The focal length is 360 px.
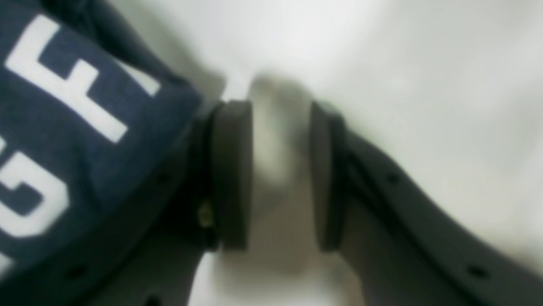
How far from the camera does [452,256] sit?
0.186 feet

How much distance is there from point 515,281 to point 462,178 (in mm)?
70

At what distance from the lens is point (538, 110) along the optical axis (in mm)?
109

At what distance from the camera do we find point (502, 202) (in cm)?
11.3

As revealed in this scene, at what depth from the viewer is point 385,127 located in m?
0.119

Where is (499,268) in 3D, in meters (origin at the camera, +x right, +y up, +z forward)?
(0.035, -0.018, 0.054)

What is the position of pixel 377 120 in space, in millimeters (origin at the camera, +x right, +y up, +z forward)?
(36, 11, 120)

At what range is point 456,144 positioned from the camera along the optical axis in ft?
0.375

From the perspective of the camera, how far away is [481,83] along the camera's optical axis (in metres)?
0.111

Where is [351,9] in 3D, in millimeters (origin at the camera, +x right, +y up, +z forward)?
(27, 49, 120)

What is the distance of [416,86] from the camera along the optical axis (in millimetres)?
116

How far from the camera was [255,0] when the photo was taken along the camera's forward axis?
0.128 meters

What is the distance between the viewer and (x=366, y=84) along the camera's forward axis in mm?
120
